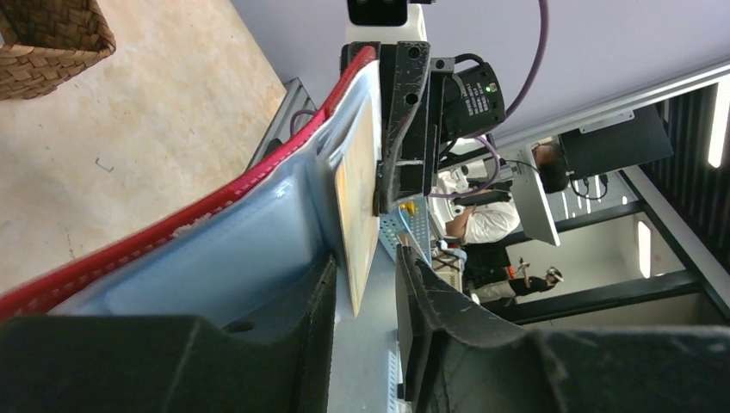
- Range to the card near (356,206)? Tell me briefly.
- From the lens, the card near (356,206) is about 14.5 cm away.
- Determine whether point (627,383) is positioned farther from the camera than point (548,61). (yes/no)
- No
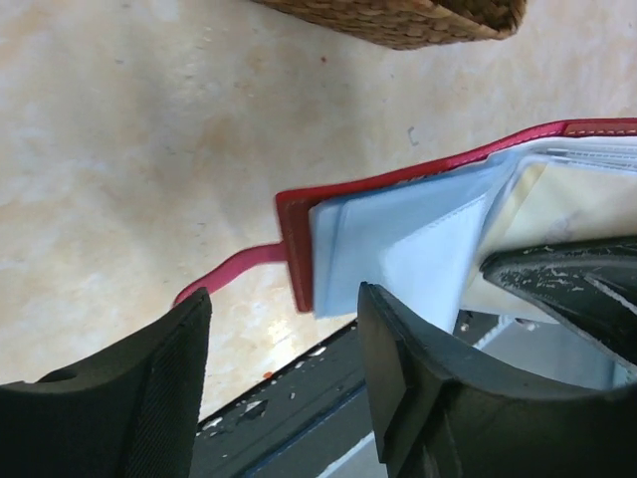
- Range to the pale tan credit card near (578,199)? Tell me briefly.
- From the lens, the pale tan credit card near (578,199) is about 16.0 cm away.
- Determine whether point (535,103) is positioned farther from the camera than point (255,155). (yes/no)
- Yes
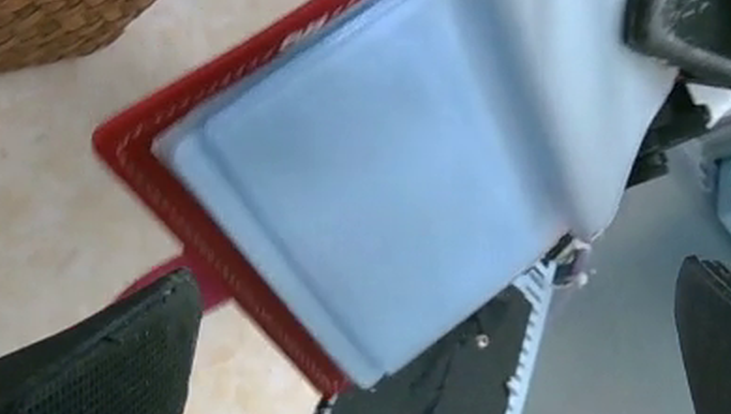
- Range to point (563,373)? Tell me briefly.
- From the lens, point (563,373) is about 54.1 cm away.
- Determine whether point (486,195) is positioned farther from the camera than point (64,371). (yes/no)
- Yes
